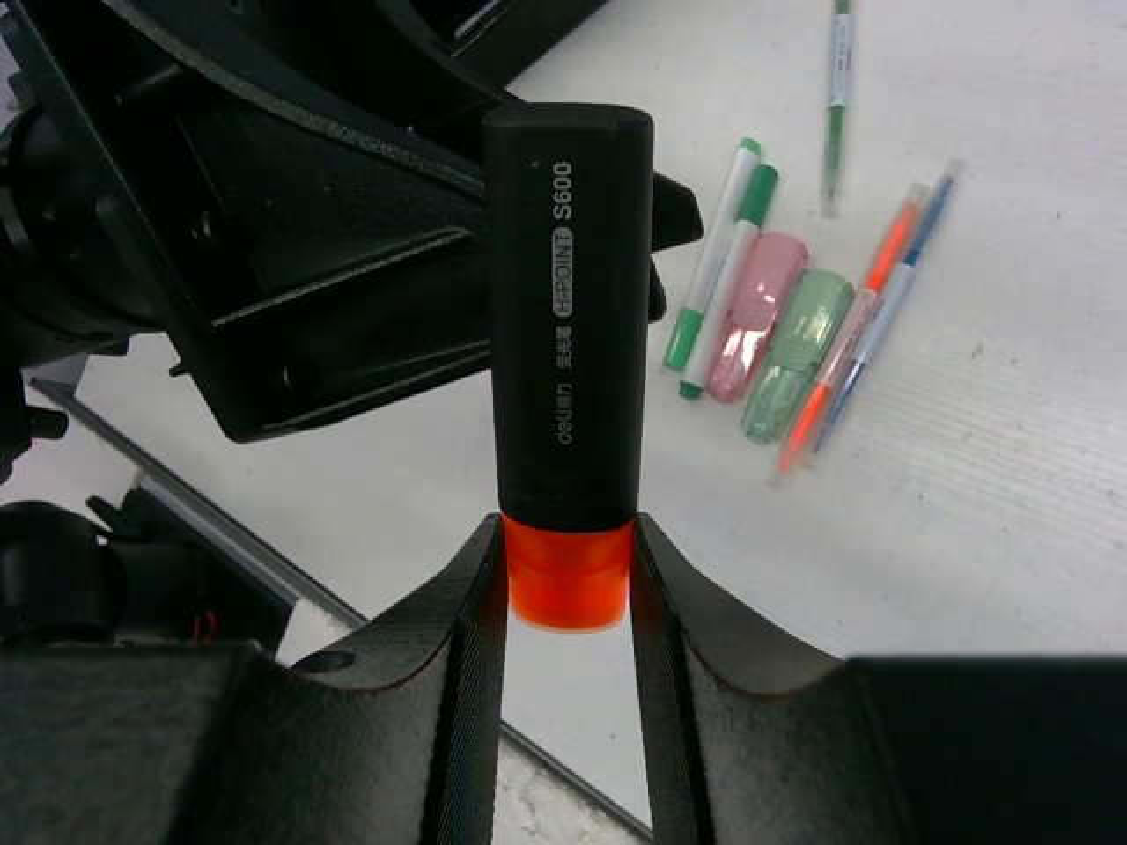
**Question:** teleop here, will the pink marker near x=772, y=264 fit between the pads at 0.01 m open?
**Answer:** No.

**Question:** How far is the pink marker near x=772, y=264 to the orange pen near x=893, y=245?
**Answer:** 0.054 m.

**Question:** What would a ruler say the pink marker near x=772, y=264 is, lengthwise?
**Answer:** 0.084 m.

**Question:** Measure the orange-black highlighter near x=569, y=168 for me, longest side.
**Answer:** 0.098 m.

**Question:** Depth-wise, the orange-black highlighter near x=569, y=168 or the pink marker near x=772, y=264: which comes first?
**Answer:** The orange-black highlighter.

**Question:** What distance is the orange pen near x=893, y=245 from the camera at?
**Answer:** 0.314 m.

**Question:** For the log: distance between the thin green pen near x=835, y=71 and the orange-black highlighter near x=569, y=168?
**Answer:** 0.306 m.

